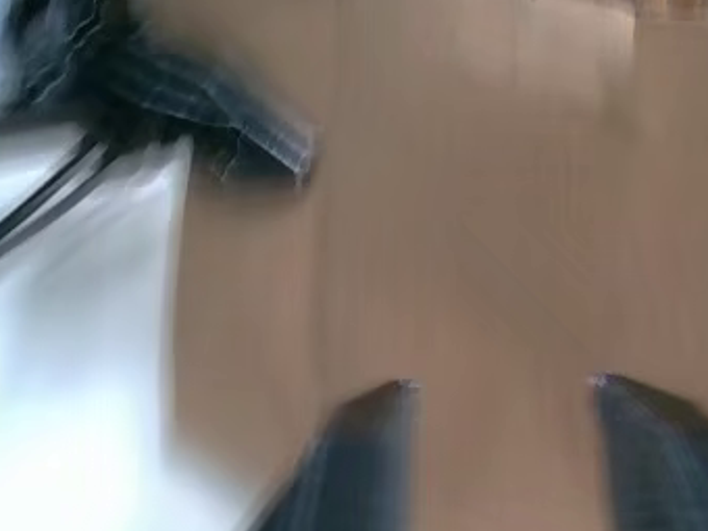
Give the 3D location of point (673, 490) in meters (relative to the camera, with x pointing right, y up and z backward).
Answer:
(0.028, -0.020, -0.068)

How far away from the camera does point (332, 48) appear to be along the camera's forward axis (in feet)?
0.591

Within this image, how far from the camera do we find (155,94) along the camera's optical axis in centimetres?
20.9

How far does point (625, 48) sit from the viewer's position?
0.132m

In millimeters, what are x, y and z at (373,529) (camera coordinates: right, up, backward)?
(2, -22, -68)

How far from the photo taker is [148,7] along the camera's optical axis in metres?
0.212

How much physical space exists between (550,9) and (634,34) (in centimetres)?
1.7

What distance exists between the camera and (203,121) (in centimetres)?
20.1

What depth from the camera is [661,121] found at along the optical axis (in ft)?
0.427

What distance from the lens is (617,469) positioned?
0.083 meters

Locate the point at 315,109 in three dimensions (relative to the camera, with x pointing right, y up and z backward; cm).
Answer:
(-0.8, 3.4, -18.5)

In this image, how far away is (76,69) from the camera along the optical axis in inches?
8.89

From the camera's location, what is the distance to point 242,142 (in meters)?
0.196

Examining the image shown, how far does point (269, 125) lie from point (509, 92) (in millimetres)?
64
